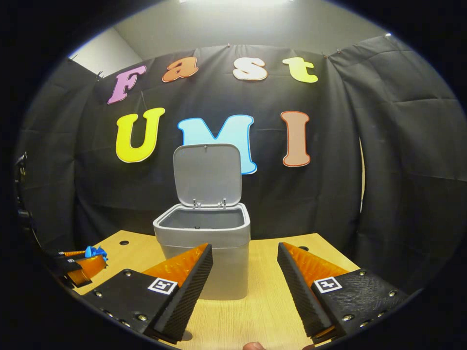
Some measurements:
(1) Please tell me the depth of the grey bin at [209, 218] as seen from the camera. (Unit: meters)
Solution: approximately 0.439 meters
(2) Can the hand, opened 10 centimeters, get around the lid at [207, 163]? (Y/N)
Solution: N
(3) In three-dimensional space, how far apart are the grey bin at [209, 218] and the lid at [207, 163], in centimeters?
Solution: approximately 18.1 centimeters
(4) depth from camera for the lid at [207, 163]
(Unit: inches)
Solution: approximately 16.2 inches
